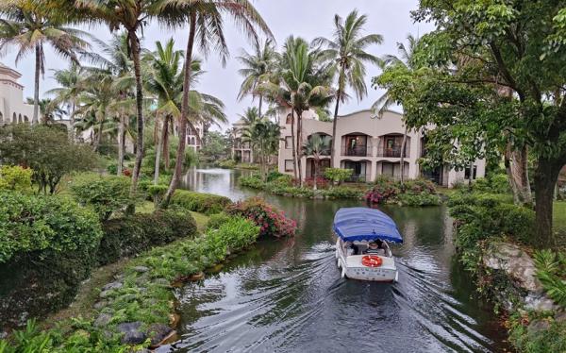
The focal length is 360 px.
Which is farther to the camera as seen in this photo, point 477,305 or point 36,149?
point 36,149

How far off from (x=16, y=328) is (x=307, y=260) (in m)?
9.73

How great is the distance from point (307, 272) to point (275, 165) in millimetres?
45052

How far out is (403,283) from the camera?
1230 centimetres

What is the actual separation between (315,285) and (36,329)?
7.67m

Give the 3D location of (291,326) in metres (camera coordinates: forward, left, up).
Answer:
(9.16, -0.23, -3.81)

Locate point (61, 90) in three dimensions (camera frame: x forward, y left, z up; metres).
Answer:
(37.50, 23.09, 9.01)

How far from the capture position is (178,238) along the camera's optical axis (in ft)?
50.2

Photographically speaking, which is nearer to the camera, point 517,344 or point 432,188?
point 517,344

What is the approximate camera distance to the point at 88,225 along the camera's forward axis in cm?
854

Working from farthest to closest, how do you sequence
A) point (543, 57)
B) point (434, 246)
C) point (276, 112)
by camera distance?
point (276, 112), point (434, 246), point (543, 57)

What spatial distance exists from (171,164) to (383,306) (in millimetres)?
32423

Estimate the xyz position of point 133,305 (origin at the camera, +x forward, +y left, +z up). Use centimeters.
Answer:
(896, 373, -321)

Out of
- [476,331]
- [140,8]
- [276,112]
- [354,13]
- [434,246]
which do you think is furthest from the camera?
[276,112]

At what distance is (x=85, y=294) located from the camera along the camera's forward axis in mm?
9602

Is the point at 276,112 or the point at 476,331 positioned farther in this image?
the point at 276,112

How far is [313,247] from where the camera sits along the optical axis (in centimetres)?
1656

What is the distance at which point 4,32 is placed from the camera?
20.9 m

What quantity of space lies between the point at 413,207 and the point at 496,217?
1642 centimetres

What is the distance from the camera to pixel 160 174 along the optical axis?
37.5 m

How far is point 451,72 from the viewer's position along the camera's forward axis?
1700 cm

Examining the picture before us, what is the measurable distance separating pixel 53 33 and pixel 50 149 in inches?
353

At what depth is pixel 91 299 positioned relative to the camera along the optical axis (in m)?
9.34
